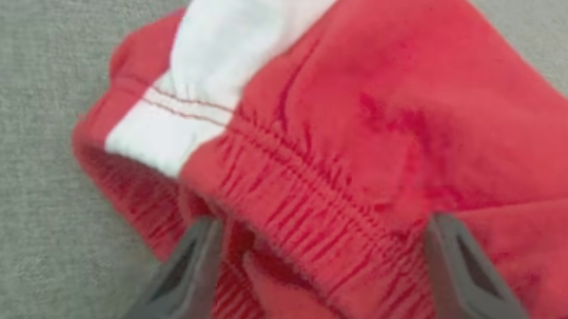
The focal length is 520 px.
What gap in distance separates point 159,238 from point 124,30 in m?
0.076

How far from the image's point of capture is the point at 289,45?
0.122 metres

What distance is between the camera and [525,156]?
0.115 meters

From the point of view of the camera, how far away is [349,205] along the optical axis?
11.0 centimetres

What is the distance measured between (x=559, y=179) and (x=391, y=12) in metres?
0.058

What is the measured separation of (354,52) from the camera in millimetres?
124

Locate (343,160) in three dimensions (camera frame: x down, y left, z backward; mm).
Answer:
(0, -13, -114)

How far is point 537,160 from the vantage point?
0.115m

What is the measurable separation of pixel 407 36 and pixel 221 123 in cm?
5.3

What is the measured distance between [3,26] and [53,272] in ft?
0.243

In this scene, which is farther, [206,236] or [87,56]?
[87,56]

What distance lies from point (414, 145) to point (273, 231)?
0.041 metres

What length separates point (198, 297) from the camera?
0.089 m

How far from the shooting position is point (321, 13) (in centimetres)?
12.6

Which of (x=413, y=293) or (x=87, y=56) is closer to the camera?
(x=413, y=293)

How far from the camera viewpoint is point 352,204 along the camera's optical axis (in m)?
0.110

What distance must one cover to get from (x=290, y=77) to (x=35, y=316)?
79 millimetres

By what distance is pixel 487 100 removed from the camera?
12.5cm

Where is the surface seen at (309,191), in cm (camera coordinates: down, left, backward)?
(0.7, -0.6, -11.0)

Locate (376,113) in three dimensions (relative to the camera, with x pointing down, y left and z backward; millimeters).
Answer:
(-11, -22, -122)
